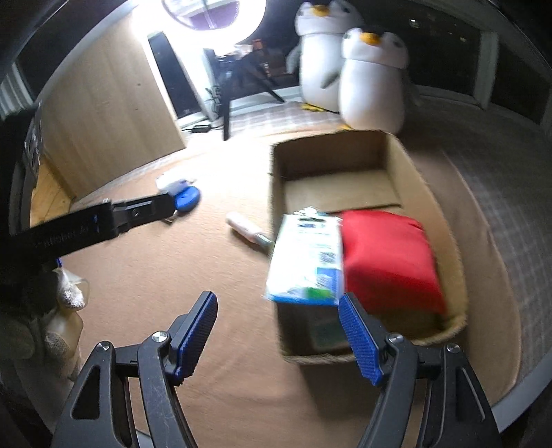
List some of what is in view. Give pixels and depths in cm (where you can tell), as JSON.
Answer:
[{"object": "white-and-blue carton", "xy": [306, 261], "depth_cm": 17.3}, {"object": "cardboard box", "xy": [276, 179]}, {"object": "red pouch", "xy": [390, 255], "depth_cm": 16.3}]

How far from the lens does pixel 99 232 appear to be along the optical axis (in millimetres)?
82

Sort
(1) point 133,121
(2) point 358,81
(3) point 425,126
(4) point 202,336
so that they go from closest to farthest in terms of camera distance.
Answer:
(4) point 202,336
(2) point 358,81
(3) point 425,126
(1) point 133,121

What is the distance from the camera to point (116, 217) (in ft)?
0.31

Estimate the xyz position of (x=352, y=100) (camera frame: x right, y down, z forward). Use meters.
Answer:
(0.122, -0.221, 0.276)

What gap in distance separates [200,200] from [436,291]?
342 millimetres

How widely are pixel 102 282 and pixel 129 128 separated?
37.5 centimetres

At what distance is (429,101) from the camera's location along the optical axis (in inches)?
15.43

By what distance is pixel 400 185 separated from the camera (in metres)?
0.24

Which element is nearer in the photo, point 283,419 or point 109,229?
point 109,229

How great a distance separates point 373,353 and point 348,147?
27.2cm

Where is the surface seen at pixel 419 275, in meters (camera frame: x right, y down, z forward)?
(0.119, 0.032, 0.146)

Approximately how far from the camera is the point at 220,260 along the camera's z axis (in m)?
0.27

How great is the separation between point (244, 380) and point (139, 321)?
0.585ft

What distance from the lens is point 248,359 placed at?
198 mm

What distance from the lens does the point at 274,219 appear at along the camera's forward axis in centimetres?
20.9

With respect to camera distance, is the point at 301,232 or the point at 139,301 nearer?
the point at 301,232

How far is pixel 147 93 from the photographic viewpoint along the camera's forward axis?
0.33m
